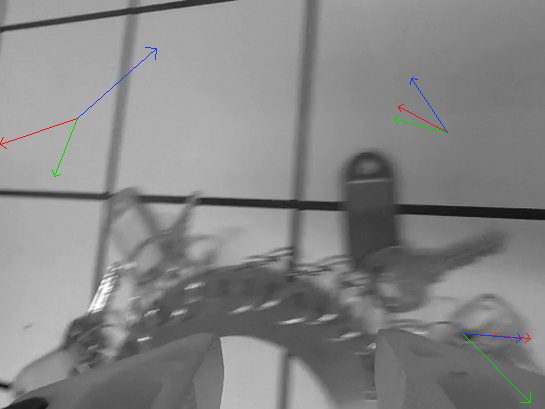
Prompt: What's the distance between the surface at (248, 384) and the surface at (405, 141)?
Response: 11.9 centimetres

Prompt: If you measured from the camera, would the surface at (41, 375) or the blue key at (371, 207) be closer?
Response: the blue key at (371, 207)

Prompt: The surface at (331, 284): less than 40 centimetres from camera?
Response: yes

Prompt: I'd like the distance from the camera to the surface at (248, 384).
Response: 18.0 centimetres

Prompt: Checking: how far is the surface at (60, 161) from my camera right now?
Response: 23.2 centimetres

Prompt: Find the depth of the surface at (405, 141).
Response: 16.9 centimetres

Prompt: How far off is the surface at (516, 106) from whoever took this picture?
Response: 15.6 centimetres

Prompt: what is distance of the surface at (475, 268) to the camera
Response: 15.4 centimetres

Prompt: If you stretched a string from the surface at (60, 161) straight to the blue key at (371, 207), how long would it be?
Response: 16.7 centimetres

